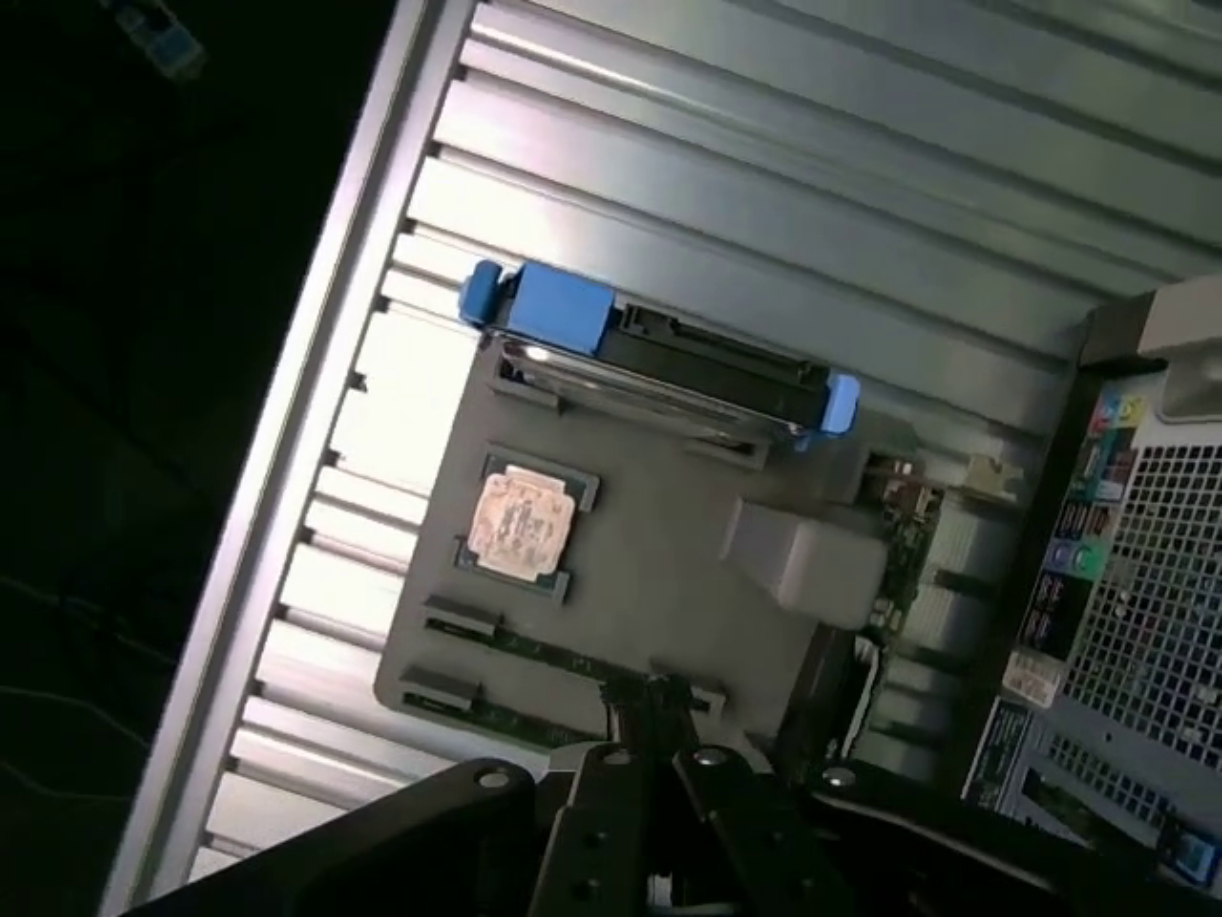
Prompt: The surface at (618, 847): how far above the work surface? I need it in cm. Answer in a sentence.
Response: Its height is 28.6 cm.

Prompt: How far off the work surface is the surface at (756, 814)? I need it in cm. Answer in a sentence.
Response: Its height is 27.9 cm.

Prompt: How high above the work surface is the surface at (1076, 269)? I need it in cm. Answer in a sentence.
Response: Its height is 0.0 cm.

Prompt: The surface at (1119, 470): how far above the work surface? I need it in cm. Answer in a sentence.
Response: It's 4.8 cm up.

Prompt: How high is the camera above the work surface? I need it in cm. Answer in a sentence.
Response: The camera is at 36.9 cm.

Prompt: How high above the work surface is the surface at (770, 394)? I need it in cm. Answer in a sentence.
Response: It's 15.5 cm up.

